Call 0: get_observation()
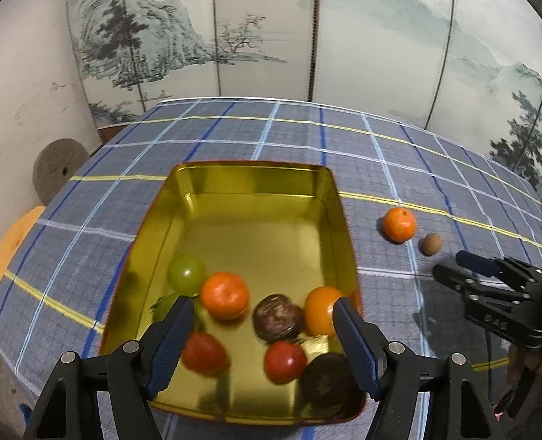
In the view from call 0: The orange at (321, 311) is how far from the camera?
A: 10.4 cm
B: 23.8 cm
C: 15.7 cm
C
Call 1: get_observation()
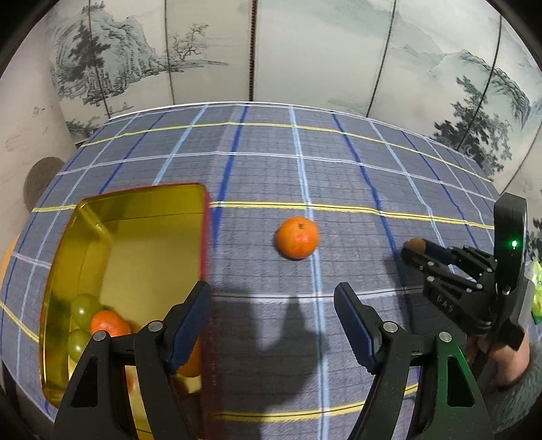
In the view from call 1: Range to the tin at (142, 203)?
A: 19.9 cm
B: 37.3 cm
A
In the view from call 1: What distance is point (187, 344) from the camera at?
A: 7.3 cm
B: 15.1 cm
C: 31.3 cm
A
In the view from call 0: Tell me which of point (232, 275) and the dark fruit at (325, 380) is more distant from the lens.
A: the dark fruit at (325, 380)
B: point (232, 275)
B
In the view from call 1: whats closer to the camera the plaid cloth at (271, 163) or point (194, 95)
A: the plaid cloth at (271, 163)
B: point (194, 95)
A
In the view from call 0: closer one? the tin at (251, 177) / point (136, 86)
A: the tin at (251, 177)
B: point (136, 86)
A
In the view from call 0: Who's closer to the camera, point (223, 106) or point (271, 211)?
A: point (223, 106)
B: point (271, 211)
B
